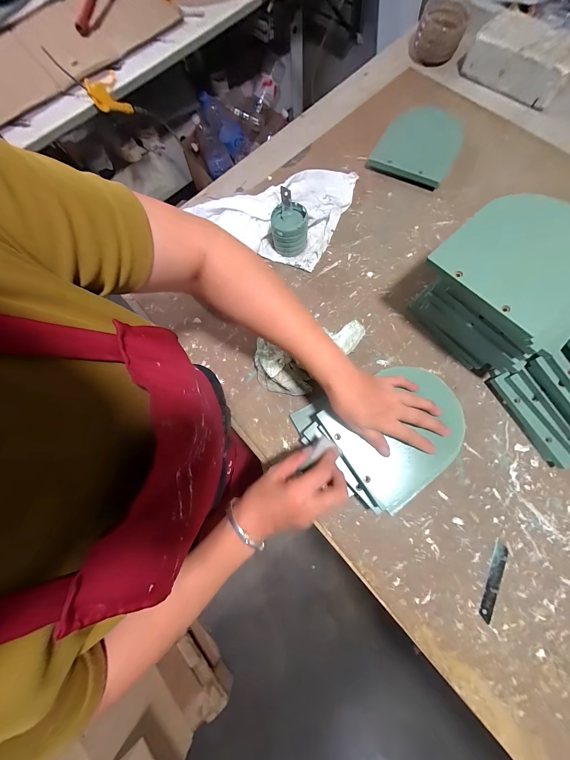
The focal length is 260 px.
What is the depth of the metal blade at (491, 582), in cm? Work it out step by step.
Opposite edges: (503, 543), (483, 620)
Physical size parallel to the image plane ~ 10.8 cm
Size in pixels = sqrt((503 - 483)**2 + (620 - 543)**2) = 80 px
Distance = focal length * physical size / size in pixels = 260 * 10.8 / 80 = 35.1 cm
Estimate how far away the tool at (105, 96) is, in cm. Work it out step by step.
Opposite edges: (109, 72), (133, 114)
Physical size parallel to the image plane ~ 13.6 cm
Size in pixels = sqrt((133 - 109)**2 + (114 - 72)**2) = 48 px
Distance = focal length * physical size / size in pixels = 260 * 13.6 / 48 = 73.7 cm
